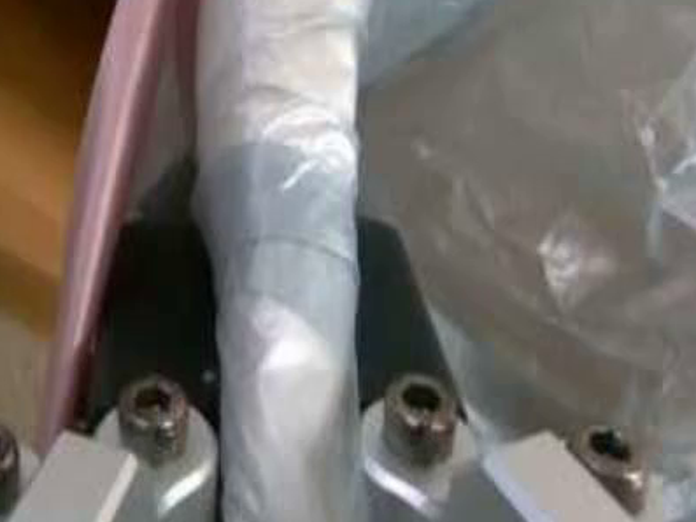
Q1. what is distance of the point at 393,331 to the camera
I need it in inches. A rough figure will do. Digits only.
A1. 4

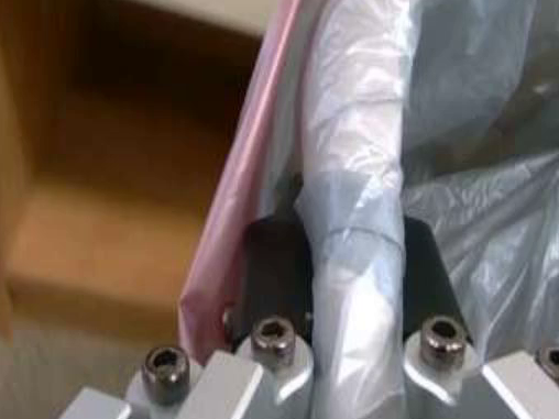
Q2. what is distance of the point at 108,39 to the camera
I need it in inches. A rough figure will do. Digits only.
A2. 24

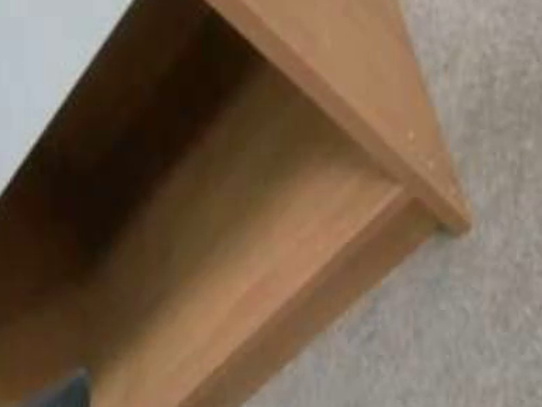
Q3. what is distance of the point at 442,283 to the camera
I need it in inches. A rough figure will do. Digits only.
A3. 21

